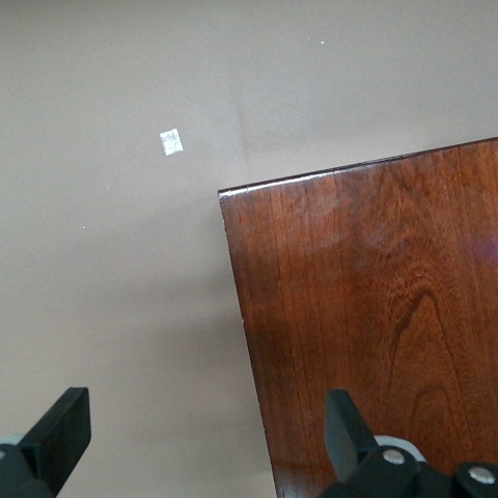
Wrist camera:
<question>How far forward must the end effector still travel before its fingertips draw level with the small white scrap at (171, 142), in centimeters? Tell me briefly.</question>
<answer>Looks like 37.8 centimetres.</answer>
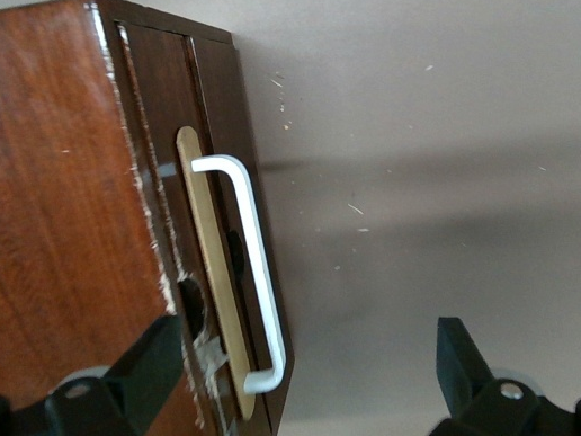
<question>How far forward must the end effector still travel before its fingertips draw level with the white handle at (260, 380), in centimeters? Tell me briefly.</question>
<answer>Looks like 11.4 centimetres.</answer>
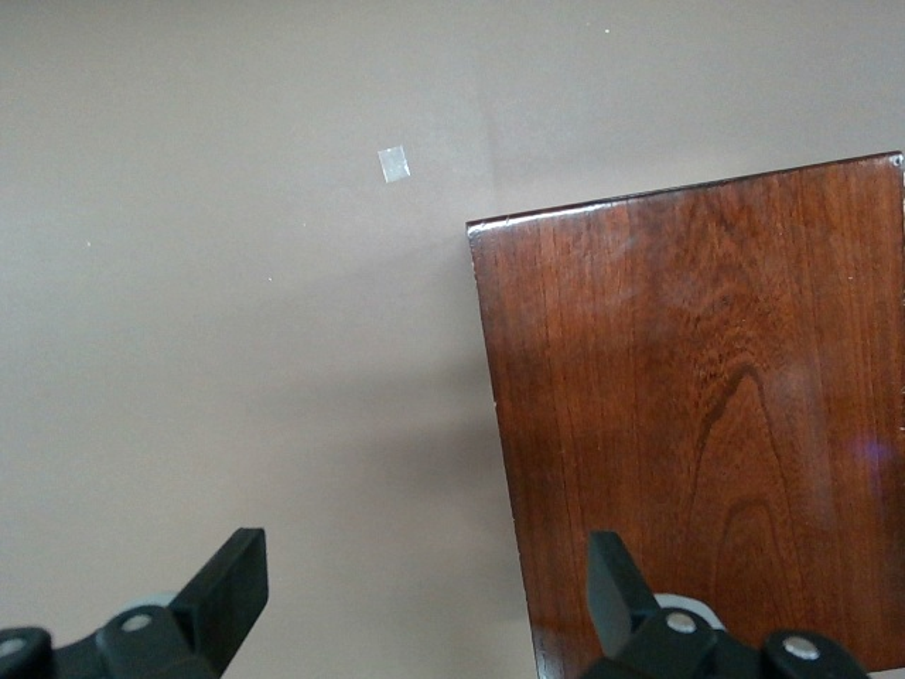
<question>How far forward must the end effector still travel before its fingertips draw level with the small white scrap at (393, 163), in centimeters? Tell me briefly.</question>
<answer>Looks like 37.4 centimetres.</answer>
